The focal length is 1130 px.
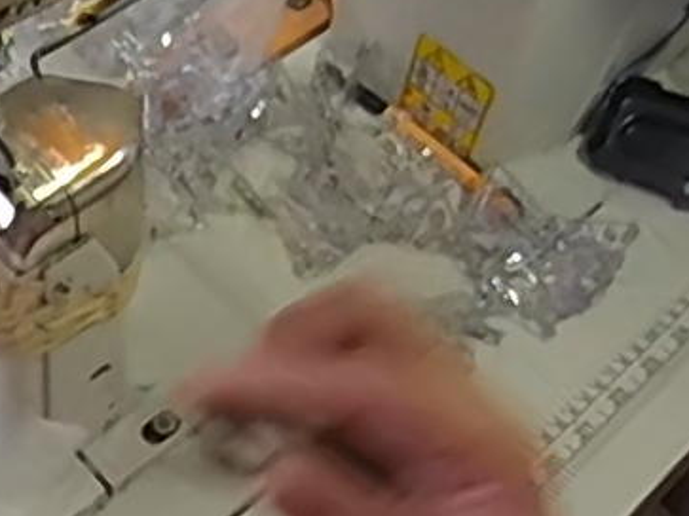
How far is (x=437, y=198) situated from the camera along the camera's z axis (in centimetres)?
56.6

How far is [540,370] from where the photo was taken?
526mm

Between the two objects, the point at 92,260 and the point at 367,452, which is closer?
the point at 367,452

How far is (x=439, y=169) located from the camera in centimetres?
56.4

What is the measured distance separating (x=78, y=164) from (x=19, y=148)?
0.019 metres

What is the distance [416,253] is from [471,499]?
0.293 meters

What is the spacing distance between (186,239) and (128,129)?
0.182m

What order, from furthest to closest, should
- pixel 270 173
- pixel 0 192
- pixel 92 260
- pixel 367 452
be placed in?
pixel 270 173 → pixel 92 260 → pixel 0 192 → pixel 367 452

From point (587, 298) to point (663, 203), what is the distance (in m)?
0.086

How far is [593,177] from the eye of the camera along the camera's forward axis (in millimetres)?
607

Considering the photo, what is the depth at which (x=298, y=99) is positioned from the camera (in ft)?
1.941

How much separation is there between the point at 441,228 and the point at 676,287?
11.7 centimetres

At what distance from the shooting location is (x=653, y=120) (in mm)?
610

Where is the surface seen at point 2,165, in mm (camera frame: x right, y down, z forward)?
(-97, -26, 316)

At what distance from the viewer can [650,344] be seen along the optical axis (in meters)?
0.542

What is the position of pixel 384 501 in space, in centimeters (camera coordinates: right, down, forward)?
(0.9, 5.7, 26.7)

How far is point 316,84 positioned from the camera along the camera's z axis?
0.596 metres

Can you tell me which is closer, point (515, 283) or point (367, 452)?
point (367, 452)

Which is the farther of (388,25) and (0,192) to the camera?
(388,25)

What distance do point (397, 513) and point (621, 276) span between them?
32.0 centimetres

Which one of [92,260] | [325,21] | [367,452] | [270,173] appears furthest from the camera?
[325,21]

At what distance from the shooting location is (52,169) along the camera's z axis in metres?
0.340

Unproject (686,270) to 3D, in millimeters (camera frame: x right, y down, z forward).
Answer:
(167, 6, 571)
